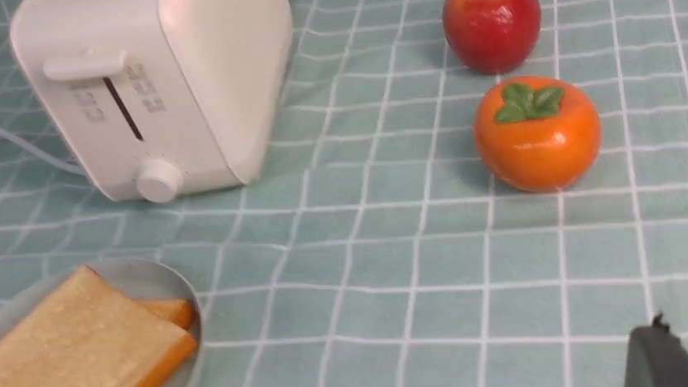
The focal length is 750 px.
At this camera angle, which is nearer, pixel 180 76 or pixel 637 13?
pixel 180 76

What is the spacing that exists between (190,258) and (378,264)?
0.472 feet

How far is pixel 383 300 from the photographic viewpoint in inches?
19.02

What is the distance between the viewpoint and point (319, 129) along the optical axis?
0.64 meters

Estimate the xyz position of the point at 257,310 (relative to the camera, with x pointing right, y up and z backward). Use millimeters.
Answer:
(-57, -77, -508)

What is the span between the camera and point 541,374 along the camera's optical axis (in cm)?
41.4

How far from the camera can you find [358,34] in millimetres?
726

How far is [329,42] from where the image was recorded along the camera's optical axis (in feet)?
2.40

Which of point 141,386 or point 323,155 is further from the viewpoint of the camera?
point 323,155

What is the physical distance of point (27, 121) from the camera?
2.540 feet

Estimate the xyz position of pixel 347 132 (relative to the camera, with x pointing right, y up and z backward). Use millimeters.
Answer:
(3, 50, -621)

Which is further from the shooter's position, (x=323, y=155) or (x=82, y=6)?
(x=323, y=155)

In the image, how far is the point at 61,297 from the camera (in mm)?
521

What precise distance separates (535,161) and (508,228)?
0.166 ft

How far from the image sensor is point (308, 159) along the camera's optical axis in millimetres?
611

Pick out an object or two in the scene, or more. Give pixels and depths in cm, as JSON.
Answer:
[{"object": "plate", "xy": [140, 275], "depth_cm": 54.5}]

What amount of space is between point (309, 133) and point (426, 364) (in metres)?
0.26

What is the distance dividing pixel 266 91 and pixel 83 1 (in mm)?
152
